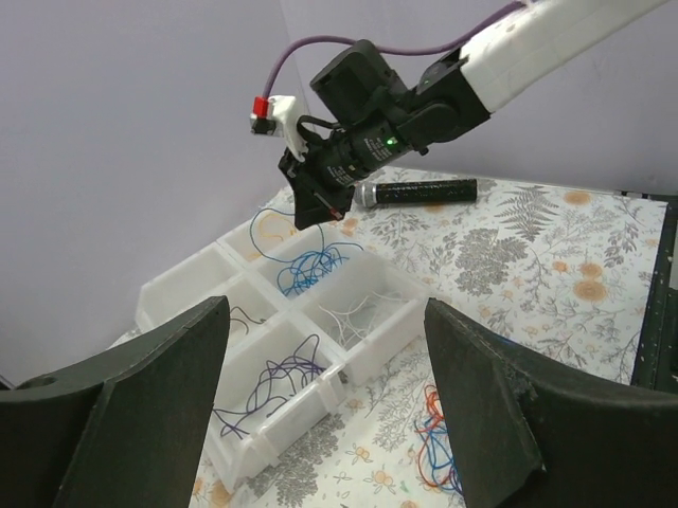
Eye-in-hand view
Query: How far off is the surface at (x=626, y=246) from whoever took this picture in mm?
Result: 603 millimeters
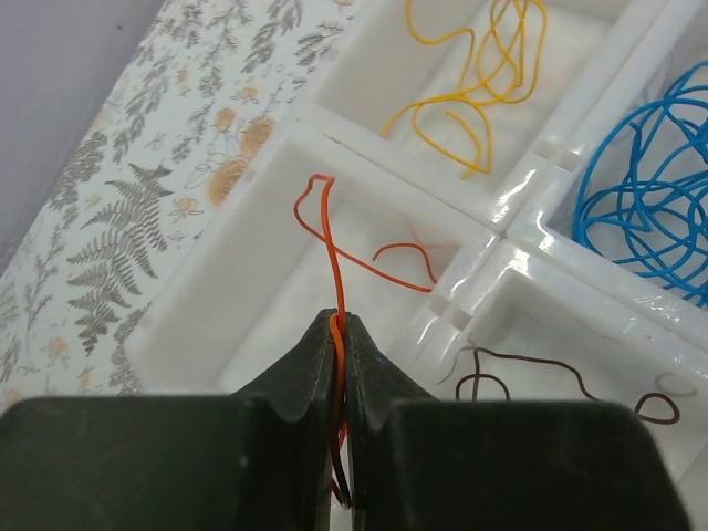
Query: How far off is the surface at (x=500, y=169) from whoever took this picture in mm?
Result: 243 millimeters
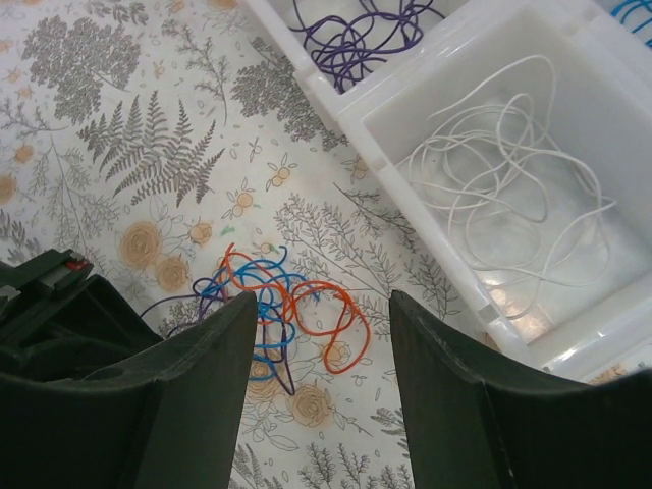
Query: How far off is the surface at (x=566, y=426) from whoever took this picture in mm?
Result: 45 millimeters
